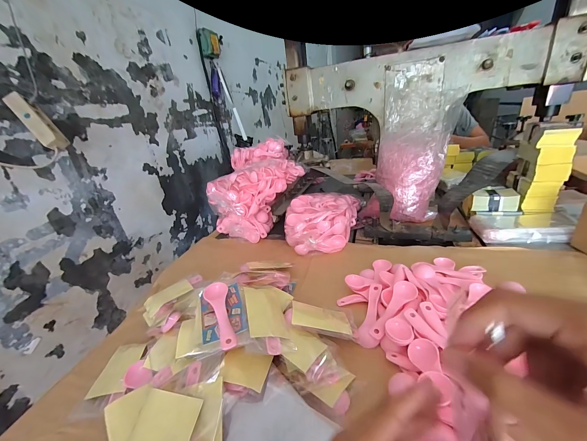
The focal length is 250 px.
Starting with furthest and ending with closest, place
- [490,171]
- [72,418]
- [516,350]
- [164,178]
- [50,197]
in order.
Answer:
[164,178]
[50,197]
[490,171]
[72,418]
[516,350]

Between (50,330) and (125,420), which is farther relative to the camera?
(50,330)

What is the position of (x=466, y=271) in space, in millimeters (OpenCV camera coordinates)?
(326, 95, 473)

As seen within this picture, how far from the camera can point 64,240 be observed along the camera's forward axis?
791 mm

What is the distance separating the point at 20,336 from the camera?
704 millimetres

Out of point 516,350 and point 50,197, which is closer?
point 516,350

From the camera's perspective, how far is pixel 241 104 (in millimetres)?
1682

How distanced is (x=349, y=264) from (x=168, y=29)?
4.197ft

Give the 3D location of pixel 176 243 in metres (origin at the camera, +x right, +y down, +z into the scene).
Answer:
(-0.563, 0.109, 1.209)

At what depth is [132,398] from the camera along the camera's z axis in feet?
1.000

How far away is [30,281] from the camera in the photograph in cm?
72.5

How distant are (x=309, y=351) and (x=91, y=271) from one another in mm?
894

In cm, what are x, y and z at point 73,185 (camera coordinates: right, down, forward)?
(-69.8, -11.2, 79.9)

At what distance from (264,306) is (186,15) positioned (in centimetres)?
142.9

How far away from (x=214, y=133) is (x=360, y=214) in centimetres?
104.9

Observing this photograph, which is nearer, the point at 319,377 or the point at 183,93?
the point at 319,377

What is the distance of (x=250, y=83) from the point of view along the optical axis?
1.749 m

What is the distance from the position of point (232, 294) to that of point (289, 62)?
0.737 meters

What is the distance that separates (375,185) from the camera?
2.238ft

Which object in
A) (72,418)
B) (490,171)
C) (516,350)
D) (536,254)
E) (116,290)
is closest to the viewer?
(516,350)

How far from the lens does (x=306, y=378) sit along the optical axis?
12.39 inches

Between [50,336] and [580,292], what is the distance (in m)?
1.268

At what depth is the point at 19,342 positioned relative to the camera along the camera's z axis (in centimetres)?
70.1
